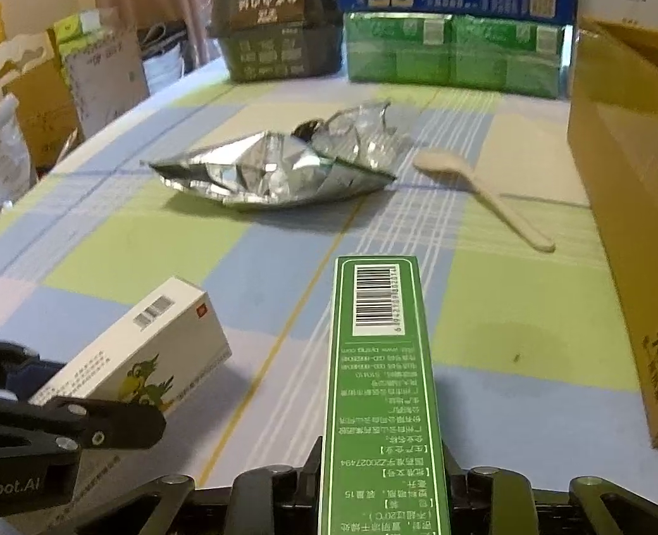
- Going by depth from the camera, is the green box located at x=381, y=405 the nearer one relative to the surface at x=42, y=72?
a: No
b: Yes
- b
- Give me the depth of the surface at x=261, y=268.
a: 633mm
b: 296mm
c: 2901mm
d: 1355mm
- b
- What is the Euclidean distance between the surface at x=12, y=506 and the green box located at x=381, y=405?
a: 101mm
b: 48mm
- a
